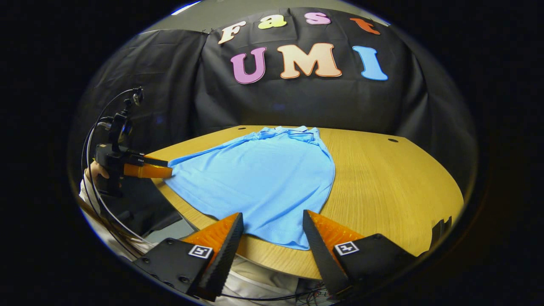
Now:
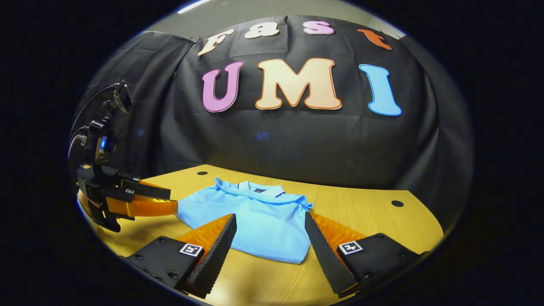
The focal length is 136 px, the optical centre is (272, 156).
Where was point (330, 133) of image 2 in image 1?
[336, 92]
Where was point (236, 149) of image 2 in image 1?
[268, 108]
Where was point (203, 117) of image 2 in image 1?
[237, 88]
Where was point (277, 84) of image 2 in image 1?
[294, 61]
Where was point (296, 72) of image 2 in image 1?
[307, 53]
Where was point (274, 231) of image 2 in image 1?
[307, 140]
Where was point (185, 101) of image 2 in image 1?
[218, 78]
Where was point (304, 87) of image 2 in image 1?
[314, 63]
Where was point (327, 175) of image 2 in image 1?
[337, 122]
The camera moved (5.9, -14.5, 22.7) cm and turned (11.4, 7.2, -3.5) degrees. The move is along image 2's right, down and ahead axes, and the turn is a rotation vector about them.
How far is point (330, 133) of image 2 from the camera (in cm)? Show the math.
Same point in image 1: (336, 92)
Lens distortion: too large to triangulate
Estimated depth ~ 49.0 cm
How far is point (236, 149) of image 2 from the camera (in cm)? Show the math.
Same point in image 1: (268, 108)
Lens distortion: too large to triangulate
Estimated depth ~ 64.6 cm
